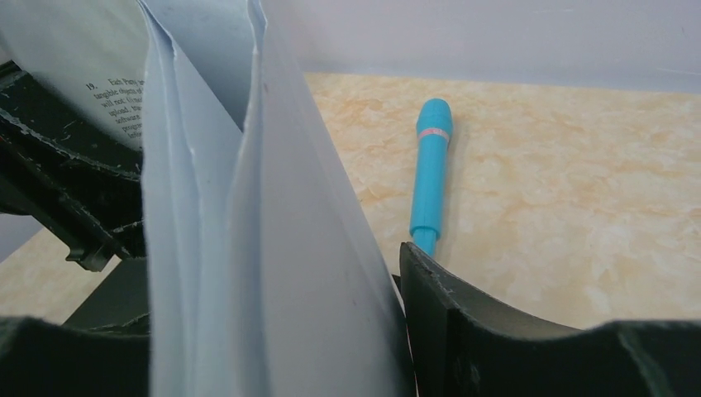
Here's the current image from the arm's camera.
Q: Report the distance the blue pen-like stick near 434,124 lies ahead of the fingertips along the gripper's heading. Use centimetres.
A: 27.2 centimetres
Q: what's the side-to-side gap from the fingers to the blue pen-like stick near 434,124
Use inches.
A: right 4.2 inches
